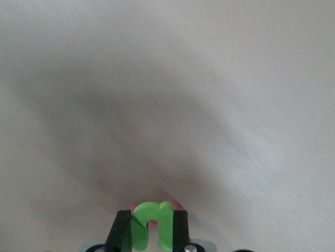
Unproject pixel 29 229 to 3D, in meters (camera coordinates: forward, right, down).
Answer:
(0.188, -0.087, 0.066)

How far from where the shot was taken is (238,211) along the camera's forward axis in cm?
18.4

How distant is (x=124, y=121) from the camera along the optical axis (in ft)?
0.60

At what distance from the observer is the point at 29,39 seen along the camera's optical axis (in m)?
0.18

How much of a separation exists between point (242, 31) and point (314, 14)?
1.82 inches

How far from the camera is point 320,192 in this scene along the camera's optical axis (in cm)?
18.2

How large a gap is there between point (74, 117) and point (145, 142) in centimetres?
4.7

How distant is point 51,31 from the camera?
18.3 cm

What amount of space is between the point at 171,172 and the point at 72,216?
0.07 meters

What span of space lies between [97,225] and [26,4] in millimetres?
146

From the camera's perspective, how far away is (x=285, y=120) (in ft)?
0.59

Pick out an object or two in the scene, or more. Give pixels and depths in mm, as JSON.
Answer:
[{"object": "green N-like letter", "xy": [166, 226], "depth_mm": 154}]

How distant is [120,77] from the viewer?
0.18 metres

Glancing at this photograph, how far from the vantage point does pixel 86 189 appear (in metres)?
0.19

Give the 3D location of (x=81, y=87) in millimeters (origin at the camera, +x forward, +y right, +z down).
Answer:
(184, -54, -24)
